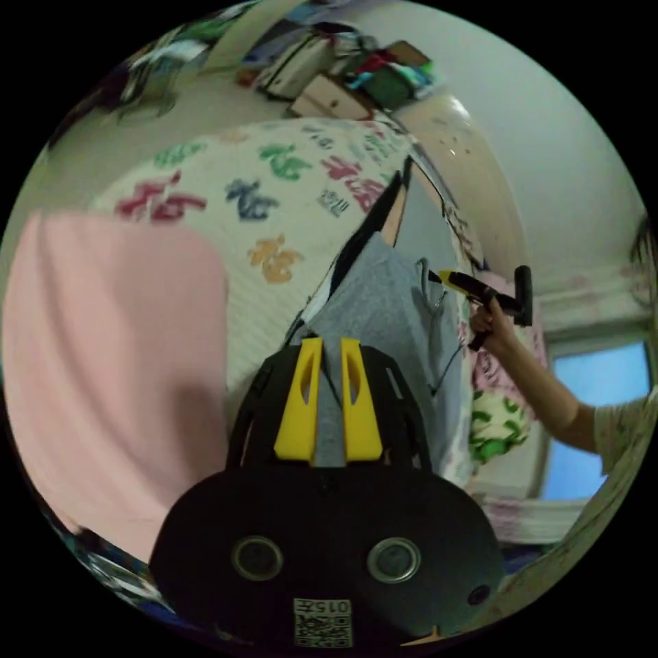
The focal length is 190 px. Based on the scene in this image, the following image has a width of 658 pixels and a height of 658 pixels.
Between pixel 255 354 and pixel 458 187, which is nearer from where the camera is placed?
pixel 255 354

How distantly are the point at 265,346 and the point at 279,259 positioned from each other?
0.125 m

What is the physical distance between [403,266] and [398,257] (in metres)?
0.026

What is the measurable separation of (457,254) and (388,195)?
34.63 inches

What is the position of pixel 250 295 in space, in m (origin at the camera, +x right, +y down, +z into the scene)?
(-0.102, -0.051, 0.228)

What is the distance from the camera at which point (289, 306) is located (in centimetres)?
25.6

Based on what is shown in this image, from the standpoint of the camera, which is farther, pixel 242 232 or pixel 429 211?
pixel 429 211

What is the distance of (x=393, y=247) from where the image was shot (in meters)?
0.418

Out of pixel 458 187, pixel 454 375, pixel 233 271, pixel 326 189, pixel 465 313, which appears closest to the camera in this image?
pixel 233 271

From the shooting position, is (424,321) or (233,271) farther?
(424,321)

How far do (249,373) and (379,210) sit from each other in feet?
1.606

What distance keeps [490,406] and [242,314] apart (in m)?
1.313

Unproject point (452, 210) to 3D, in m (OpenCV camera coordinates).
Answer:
(1.025, -1.054, 1.224)

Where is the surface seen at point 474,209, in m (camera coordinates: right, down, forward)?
(1.539, -1.356, 1.443)

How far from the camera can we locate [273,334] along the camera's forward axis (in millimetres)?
239

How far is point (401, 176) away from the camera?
67.3cm

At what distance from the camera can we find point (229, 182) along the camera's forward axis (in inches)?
8.52

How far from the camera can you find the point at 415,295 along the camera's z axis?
45.3 cm

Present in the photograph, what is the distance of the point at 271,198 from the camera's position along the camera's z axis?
26.1cm

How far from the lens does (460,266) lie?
104.3 centimetres

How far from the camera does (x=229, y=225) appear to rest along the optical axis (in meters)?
0.216

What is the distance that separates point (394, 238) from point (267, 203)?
0.350 metres

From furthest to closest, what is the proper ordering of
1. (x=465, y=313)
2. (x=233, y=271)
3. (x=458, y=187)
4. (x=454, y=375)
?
1. (x=458, y=187)
2. (x=465, y=313)
3. (x=454, y=375)
4. (x=233, y=271)
